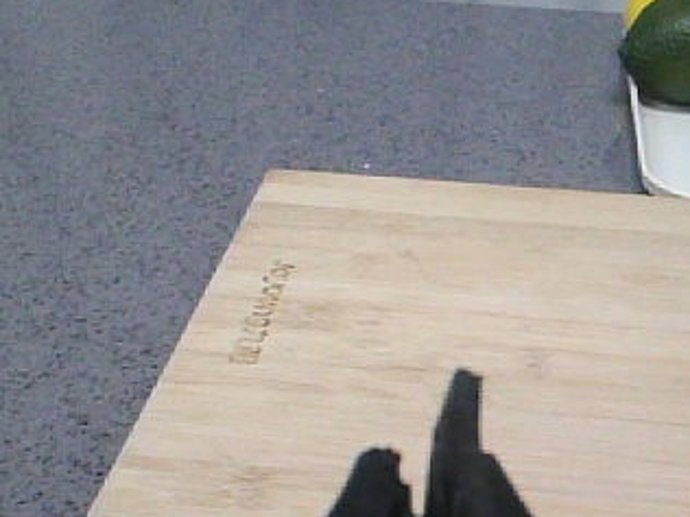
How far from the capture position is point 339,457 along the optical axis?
13.22 inches

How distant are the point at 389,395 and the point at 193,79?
1.130ft

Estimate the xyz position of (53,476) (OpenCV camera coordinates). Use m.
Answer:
(-0.094, 0.071, 0.355)

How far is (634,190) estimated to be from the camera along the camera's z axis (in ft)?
1.73

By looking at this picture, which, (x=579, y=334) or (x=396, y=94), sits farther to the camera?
(x=396, y=94)

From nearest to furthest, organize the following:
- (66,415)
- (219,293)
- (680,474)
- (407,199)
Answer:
1. (680,474)
2. (66,415)
3. (219,293)
4. (407,199)

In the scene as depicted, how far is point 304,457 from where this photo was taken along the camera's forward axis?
33.6 centimetres

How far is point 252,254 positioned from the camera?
0.44m

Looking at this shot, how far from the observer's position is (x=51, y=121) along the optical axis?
1.973 feet

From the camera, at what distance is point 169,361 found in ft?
1.25

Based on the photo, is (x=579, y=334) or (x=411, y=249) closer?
(x=579, y=334)

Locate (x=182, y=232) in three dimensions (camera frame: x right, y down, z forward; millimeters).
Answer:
(-73, -12, 493)

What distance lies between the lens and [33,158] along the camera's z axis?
0.56m

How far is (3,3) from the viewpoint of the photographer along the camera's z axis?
30.58 inches

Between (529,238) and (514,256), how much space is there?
0.02 m

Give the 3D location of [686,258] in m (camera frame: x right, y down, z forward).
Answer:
(0.142, 0.000, 0.436)

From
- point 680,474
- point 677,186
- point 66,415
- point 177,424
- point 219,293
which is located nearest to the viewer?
point 680,474

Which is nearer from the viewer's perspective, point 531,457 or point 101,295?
point 531,457

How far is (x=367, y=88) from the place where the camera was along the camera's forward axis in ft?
2.11

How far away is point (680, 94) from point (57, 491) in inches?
16.11

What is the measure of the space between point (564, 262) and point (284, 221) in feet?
0.40

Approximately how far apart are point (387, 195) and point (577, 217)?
3.39 inches

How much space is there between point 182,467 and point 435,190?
0.20 m
